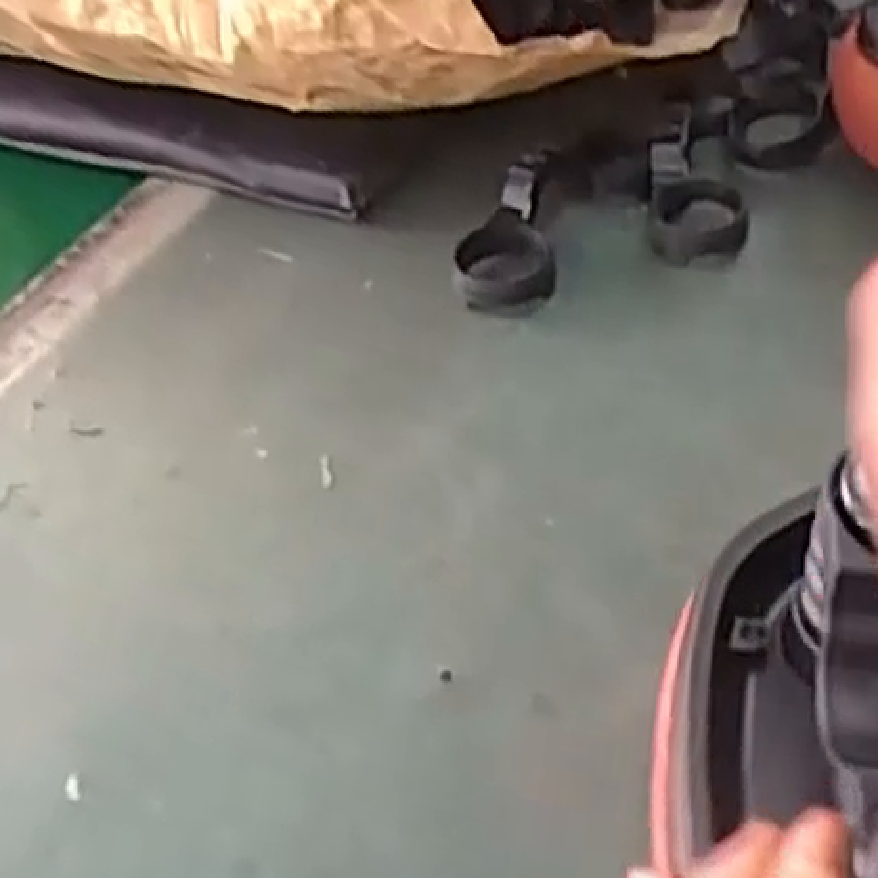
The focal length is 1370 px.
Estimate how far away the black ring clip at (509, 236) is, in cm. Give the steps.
Edge pixels: (511, 164), (525, 312)
True span: about 6.0 cm
Apparent span = sqrt((525 - 511)^2 + (312 - 164)^2) = 149 px
Distance from the camera = focal length * true span / apparent span = 1370 * 6.0 / 149 = 55.2 cm
